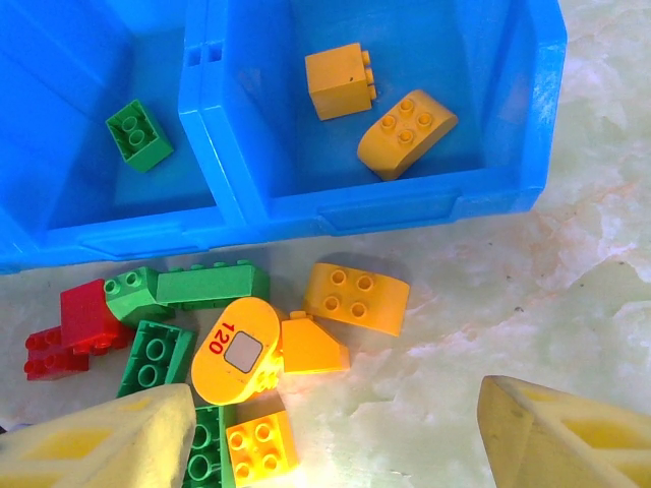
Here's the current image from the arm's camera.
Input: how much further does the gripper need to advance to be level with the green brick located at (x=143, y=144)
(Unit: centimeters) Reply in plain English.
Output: Counting only the direction the gripper points, the green brick located at (x=143, y=144) is ahead of the jaw tips by 23.2 cm.
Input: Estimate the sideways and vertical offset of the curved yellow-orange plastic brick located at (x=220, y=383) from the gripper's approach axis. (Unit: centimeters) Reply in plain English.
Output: In the end effector's frame, pointing the fingers straight at the curved yellow-orange plastic brick located at (x=220, y=383) calls for a shift of 6.2 cm left and 9.1 cm down.
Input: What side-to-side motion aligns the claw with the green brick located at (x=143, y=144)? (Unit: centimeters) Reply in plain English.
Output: Taken left-right from the claw, the green brick located at (x=143, y=144) is located 14.1 cm left.
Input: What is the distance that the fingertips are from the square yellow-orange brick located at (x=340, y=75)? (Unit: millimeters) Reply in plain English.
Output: The distance separating the square yellow-orange brick located at (x=340, y=75) from the fingertips is 224 mm.
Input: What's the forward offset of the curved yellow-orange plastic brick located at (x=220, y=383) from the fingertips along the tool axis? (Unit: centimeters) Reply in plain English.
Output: Along the tool axis, the curved yellow-orange plastic brick located at (x=220, y=383) sits beyond the tool tip by 9.8 cm.
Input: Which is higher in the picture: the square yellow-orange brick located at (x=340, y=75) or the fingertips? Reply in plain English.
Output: The square yellow-orange brick located at (x=340, y=75) is higher in the picture.
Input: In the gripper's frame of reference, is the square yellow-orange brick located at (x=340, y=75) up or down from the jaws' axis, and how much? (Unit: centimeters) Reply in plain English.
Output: The up/down move of the end effector in its own frame that lines it up with the square yellow-orange brick located at (x=340, y=75) is 6.4 cm up.
